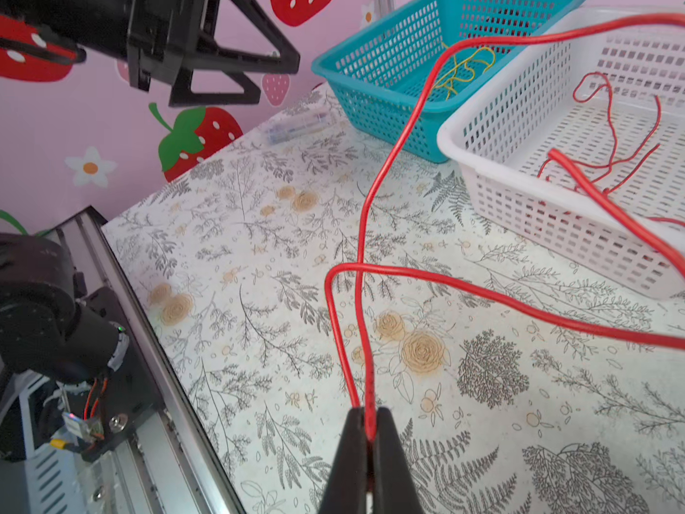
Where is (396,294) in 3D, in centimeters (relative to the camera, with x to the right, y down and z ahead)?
(5.8, 3.6, 34.3)

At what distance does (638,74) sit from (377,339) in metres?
0.477

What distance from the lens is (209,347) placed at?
1.198 ft

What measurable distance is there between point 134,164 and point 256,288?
376 millimetres

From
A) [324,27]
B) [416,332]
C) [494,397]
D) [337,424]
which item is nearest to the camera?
[494,397]

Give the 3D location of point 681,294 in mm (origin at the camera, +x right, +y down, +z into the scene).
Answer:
(304, 32, 268)

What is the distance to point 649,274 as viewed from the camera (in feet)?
0.802

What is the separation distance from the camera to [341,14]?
2.302ft

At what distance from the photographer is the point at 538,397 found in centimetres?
25.4

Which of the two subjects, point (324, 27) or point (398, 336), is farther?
point (324, 27)

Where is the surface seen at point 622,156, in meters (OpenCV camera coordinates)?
(0.340, -0.114, 0.362)

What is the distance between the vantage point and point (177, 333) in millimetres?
387

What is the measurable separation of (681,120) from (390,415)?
54.7cm

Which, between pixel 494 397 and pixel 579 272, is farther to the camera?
pixel 579 272

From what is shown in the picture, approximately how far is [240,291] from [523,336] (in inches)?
12.04

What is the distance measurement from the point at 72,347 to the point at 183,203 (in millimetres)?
263

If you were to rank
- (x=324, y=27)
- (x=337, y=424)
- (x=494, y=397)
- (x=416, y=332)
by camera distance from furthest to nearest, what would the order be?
1. (x=324, y=27)
2. (x=416, y=332)
3. (x=337, y=424)
4. (x=494, y=397)

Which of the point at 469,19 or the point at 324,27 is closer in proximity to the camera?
the point at 469,19

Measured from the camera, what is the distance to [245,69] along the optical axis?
8.86 inches

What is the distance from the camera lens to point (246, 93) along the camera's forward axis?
1.055ft

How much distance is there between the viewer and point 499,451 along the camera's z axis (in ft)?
0.795

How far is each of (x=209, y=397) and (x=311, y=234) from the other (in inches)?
7.85

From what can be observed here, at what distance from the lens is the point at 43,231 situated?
567 mm
